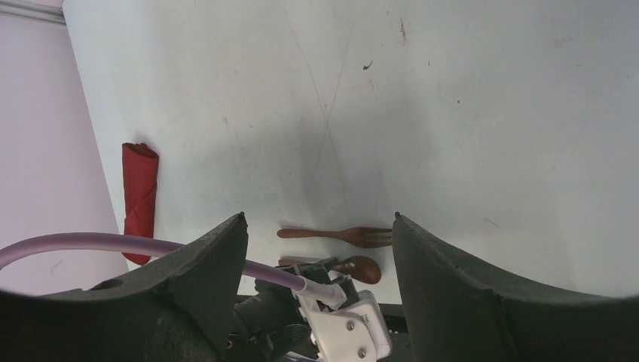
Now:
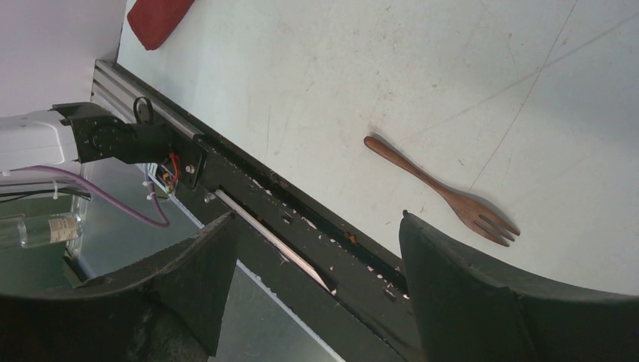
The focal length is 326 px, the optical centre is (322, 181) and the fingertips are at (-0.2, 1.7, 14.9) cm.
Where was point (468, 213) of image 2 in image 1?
[358, 239]
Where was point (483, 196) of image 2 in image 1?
[359, 221]
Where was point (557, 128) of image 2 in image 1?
[359, 150]
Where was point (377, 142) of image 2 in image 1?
[287, 230]
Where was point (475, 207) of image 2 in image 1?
[360, 231]
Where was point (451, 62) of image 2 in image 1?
[288, 154]
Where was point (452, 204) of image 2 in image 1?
[347, 239]
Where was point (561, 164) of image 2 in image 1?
[377, 169]
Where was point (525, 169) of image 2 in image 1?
[364, 186]
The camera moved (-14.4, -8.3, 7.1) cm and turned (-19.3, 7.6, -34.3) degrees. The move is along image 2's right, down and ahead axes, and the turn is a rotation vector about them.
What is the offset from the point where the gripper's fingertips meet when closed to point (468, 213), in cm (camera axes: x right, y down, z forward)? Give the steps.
In image 1: (358, 239)
Lens distortion: small
Corrected for the turn = (358, 239) rotated by (19.3, -7.6, 34.3) degrees = (310, 132)
Disparity in x = 310 − 468 = -158 px
Pixels from centre = 310 − 322 = -12 px
Depth = (focal length × move right − pixels from centre × move ahead) ÷ disparity = (326 × (-14.4) − (-12) × 7.1) ÷ (-158) = (-4694.4 − (-85.2)) ÷ (-158) = -4609.2 ÷ (-158) = 29.2 cm
Right of the camera = (x − centre x) × depth ÷ focal length = (468 − 322) × 29.2 ÷ 326 = 13.1 cm
Down from the camera = (y − centre y) × depth ÷ focal length = (213 − 181) × 29.2 ÷ 326 = 2.9 cm
Offset = (right, down, depth) − fingertips = (13.1, 2.9, 29.2) − (-0.2, 1.7, 14.9) = (13.3, 1.2, 14.3) cm
Between the fingers? no
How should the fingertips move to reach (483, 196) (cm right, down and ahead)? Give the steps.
In image 1: (359, 221)
Lens distortion: small
Corrected for the turn = (359, 221) rotated by (19.3, -7.6, 34.3) degrees = (321, 118)
Disparity in x = 321 − 483 = -162 px
Pixels from centre = 321 − 322 = -1 px
Depth = (focal length × move right − pixels from centre × move ahead) ÷ disparity = (326 × (-14.4) − (-1) × 7.1) ÷ (-162) = (-4694.4 − (-7.1)) ÷ (-162) = -4687.3 ÷ (-162) = 28.9 cm
Right of the camera = (x − centre x) × depth ÷ focal length = (483 − 322) × 28.9 ÷ 326 = 14.3 cm
Down from the camera = (y − centre y) × depth ÷ focal length = (196 − 181) × 28.9 ÷ 326 = 1.3 cm
Offset = (right, down, depth) − fingertips = (14.3, 1.3, 28.9) − (-0.2, 1.7, 14.9) = (14.5, -0.4, 14.0) cm
Between the fingers? no
